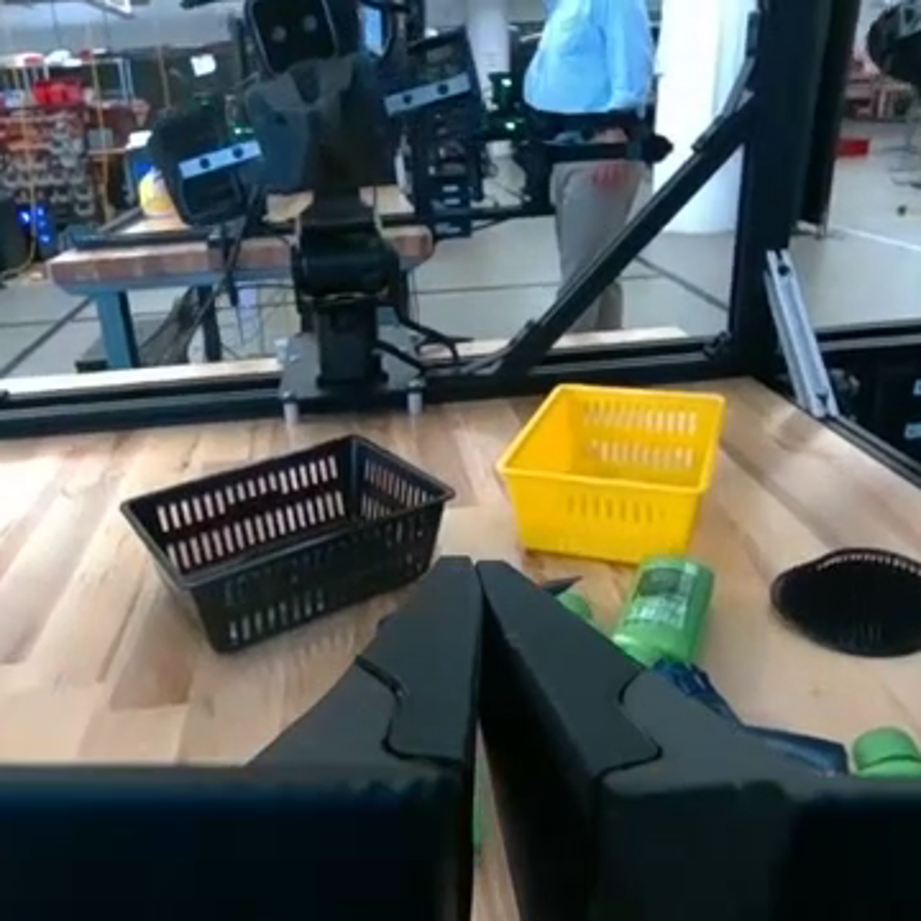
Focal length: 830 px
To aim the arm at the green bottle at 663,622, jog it 10.6 cm to the right and 13.8 cm down.
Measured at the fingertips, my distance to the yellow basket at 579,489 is 35.5 cm.
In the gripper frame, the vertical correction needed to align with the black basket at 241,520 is 14.4 cm down.
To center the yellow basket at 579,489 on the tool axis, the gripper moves 8.4 cm to the right and 11.1 cm down.
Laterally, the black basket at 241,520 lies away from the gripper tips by 10.9 cm to the left.
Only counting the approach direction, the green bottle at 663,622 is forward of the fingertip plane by 23.2 cm.
